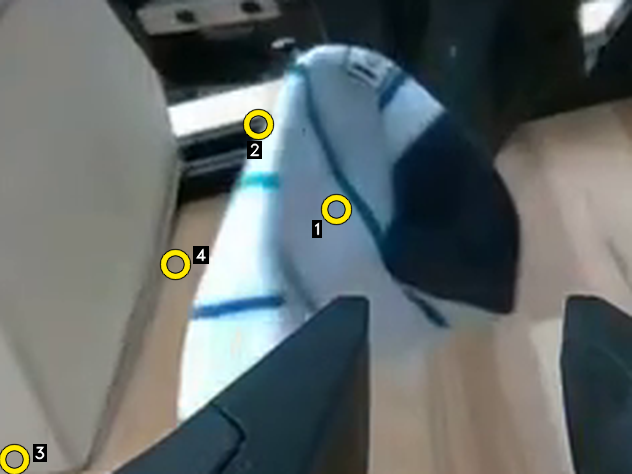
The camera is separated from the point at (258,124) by 66cm.
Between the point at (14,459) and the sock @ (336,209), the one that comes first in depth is the sock @ (336,209).
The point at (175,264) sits 56cm from the camera.
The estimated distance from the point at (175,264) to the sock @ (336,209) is 41cm.
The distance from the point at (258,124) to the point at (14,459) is 32cm.
